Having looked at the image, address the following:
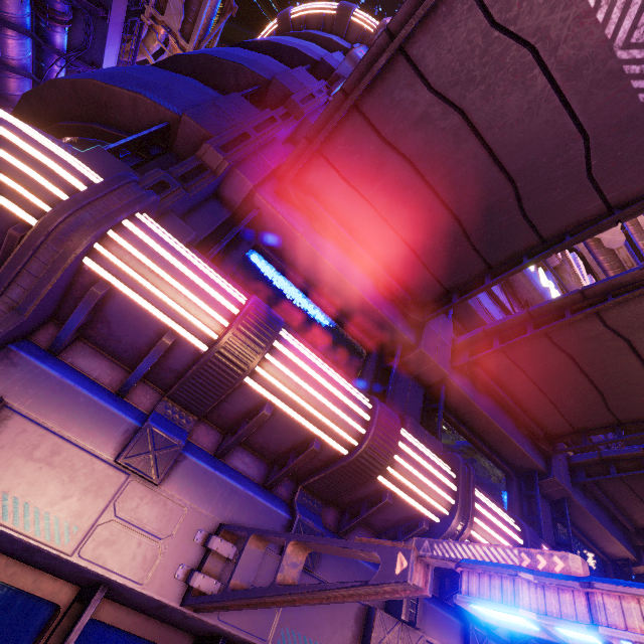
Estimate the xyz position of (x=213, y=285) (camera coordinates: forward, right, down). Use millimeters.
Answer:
(3039, -1021, -347)

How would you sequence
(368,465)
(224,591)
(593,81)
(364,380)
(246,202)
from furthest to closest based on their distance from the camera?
1. (364,380)
2. (246,202)
3. (593,81)
4. (368,465)
5. (224,591)

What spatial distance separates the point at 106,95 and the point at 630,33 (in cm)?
664

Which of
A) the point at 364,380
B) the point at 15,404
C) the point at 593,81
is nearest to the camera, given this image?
the point at 15,404

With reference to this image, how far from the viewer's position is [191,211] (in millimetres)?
4758

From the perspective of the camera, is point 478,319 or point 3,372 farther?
point 478,319

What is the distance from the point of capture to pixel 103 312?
2.88 m

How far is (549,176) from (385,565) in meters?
5.20

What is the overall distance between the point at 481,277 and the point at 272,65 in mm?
6531

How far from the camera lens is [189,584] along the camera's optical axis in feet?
8.66

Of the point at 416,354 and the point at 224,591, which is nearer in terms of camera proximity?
the point at 224,591

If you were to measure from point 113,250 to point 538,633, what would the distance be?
3.36m

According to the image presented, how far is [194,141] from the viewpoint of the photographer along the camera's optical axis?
4746mm

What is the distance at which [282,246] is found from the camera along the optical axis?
5602 mm

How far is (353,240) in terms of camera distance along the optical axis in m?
5.88

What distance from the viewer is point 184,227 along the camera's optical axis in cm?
392

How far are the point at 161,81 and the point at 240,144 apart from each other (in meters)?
1.83

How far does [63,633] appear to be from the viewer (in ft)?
8.25

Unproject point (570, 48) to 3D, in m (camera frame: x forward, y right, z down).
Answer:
(3.59, 2.77, -3.05)

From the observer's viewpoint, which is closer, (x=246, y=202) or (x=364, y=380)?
(x=246, y=202)

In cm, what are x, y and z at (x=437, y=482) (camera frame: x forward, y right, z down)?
(391, 140, 195)

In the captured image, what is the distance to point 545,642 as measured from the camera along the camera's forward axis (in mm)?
5230

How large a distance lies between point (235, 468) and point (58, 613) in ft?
5.49
